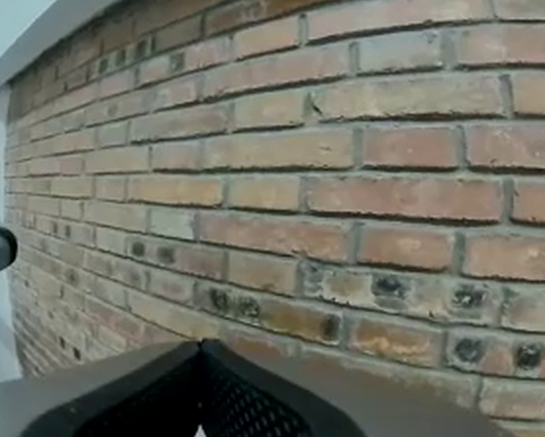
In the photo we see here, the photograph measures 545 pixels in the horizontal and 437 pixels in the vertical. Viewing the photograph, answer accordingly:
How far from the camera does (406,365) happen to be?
0.360 meters

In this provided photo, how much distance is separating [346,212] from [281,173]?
0.105 meters

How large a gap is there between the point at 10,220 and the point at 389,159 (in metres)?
1.241

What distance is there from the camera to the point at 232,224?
1.477ft

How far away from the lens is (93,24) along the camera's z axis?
0.582 m

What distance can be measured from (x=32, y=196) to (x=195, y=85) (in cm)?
72.4

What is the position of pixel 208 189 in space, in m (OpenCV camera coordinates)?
(-0.101, -0.047, 0.464)

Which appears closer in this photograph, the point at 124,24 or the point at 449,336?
the point at 449,336

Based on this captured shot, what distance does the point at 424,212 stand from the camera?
0.346 metres

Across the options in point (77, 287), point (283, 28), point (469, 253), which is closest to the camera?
point (469, 253)

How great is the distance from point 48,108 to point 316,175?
2.736ft

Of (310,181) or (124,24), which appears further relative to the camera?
(124,24)

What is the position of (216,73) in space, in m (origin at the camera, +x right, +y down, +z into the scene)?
(-0.084, -0.237, 0.444)

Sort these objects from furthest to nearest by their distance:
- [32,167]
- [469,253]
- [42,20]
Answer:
[32,167]
[42,20]
[469,253]

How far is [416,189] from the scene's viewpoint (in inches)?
13.67

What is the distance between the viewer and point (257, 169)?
0.432 m

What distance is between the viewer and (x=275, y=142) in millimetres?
413

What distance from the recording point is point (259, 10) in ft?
1.325

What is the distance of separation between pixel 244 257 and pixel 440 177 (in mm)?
283

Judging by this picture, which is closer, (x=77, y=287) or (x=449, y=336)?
(x=449, y=336)

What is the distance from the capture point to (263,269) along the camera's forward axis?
0.433 meters

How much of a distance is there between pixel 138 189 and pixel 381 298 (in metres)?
0.457

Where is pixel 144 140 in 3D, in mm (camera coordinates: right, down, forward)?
(-245, -153, 521)
